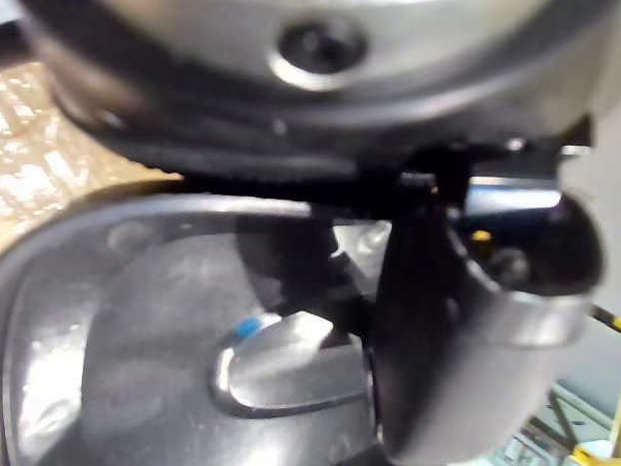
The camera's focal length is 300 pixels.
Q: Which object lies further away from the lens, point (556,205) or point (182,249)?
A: Point (182,249) is more distant.
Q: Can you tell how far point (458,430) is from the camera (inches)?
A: I'd estimate 2.2 in.
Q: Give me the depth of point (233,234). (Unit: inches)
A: Point (233,234) sits about 3.2 in away.
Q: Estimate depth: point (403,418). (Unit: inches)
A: It's roughly 2.4 in from the lens.
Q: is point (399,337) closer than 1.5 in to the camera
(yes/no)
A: no
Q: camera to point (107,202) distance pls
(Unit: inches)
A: Somewhere near 2.5 in.
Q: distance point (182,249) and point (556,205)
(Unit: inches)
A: It's about 3.2 in.
